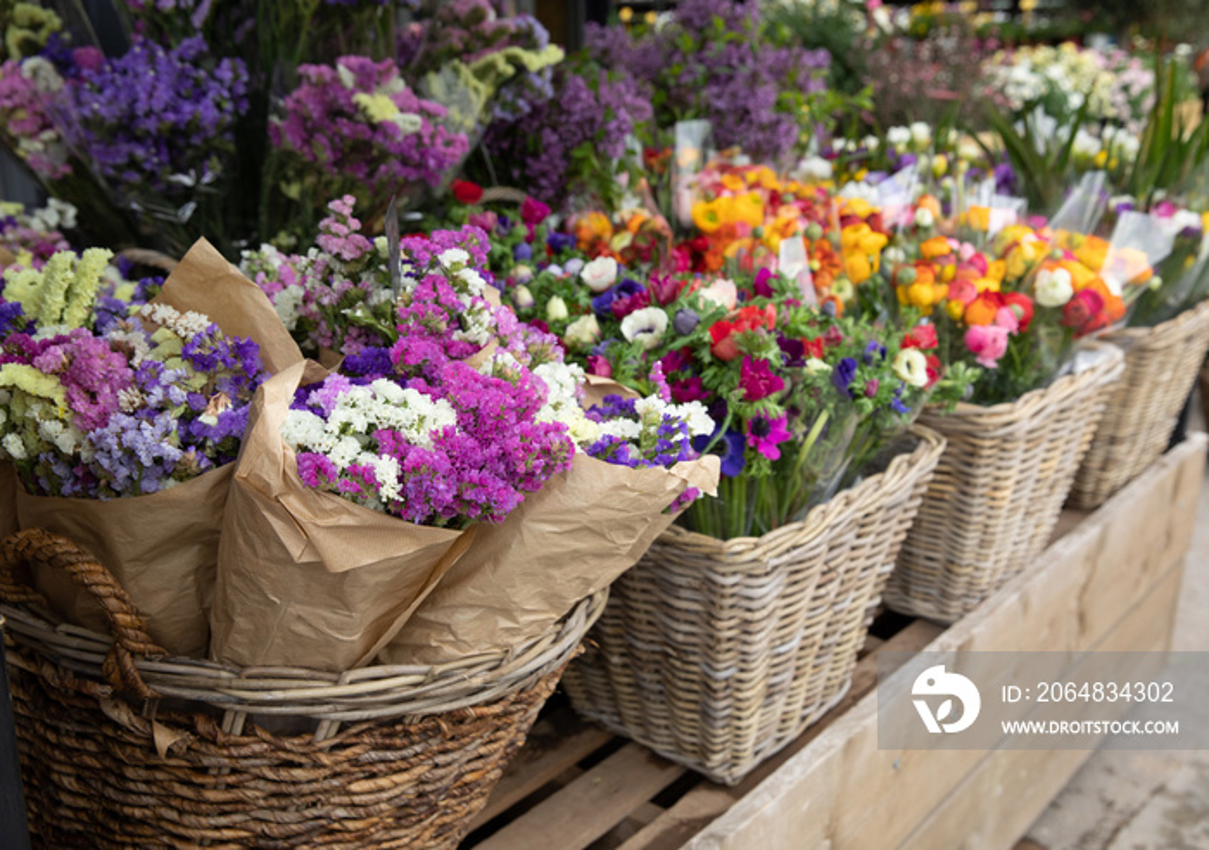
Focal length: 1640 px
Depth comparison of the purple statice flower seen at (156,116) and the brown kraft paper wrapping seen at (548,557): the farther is the purple statice flower.
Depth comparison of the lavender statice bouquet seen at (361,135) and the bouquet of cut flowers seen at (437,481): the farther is the lavender statice bouquet.
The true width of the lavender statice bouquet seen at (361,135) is 0.2 metres.
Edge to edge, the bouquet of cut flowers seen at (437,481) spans 0.3 metres.
